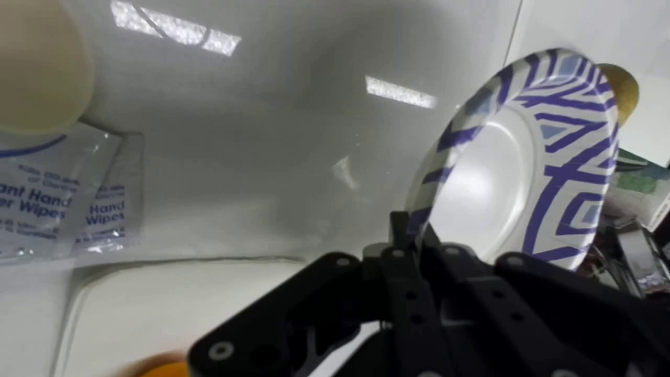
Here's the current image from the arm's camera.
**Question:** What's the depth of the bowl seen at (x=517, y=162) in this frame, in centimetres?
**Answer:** 20.0 cm

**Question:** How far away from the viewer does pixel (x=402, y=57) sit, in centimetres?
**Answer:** 22.1 cm

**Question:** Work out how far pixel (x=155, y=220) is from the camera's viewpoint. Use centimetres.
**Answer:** 17.1 cm

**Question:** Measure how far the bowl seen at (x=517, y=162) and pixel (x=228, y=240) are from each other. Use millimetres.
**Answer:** 156 mm

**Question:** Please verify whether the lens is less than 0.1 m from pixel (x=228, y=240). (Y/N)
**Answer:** N

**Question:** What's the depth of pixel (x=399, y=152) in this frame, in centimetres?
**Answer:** 25.8 cm

